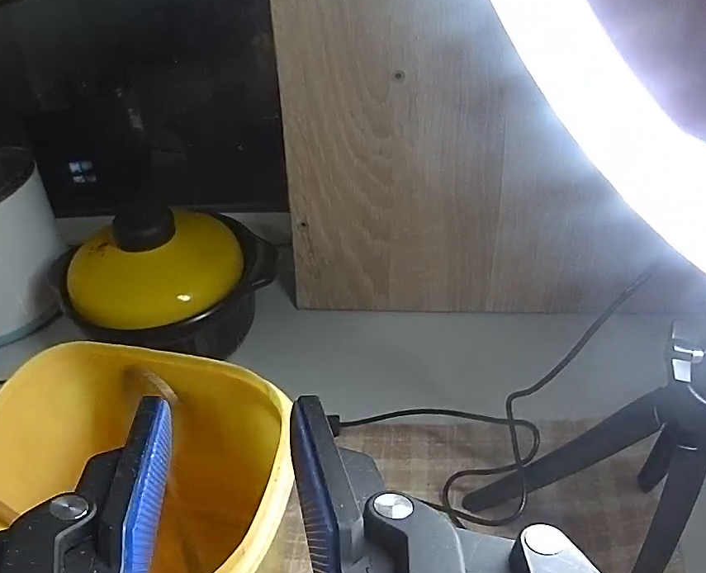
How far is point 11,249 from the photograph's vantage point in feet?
1.231

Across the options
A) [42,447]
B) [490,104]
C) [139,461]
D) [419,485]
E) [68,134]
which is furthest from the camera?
[68,134]

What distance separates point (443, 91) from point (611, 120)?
9.19 inches

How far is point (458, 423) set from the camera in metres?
0.363

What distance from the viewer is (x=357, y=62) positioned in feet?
1.143

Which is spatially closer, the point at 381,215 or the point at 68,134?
the point at 381,215

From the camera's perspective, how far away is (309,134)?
1.242 ft

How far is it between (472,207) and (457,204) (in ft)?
0.045

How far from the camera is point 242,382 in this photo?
0.702ft

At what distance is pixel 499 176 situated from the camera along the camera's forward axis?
39.0 cm

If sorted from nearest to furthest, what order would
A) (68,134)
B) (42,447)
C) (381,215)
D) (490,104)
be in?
(42,447) → (490,104) → (381,215) → (68,134)

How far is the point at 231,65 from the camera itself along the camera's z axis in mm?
449

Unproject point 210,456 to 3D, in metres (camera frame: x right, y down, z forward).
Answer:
(-0.072, 0.091, 0.251)

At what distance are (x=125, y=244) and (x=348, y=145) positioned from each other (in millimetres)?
187

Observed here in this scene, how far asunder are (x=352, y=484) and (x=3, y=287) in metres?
0.425

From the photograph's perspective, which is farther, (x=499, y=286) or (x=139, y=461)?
(x=499, y=286)

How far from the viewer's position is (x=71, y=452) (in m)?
0.229

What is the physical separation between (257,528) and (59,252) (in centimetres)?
40.3

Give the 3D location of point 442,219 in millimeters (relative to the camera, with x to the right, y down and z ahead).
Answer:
(74, -54, 412)

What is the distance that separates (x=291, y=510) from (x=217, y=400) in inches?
4.88

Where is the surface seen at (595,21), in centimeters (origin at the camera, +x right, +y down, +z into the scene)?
(7.9, -7.8, 12.9)

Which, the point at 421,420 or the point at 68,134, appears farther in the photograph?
the point at 68,134

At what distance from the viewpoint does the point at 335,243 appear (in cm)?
42.7
